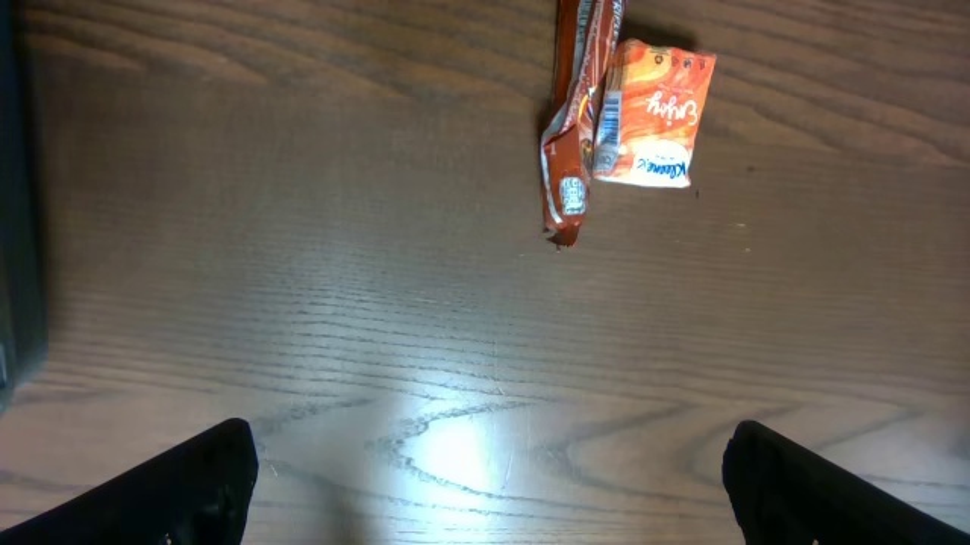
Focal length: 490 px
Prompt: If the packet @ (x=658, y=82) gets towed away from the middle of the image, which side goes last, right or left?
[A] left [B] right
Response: A

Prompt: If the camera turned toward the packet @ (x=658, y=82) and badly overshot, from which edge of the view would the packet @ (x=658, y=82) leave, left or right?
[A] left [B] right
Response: A

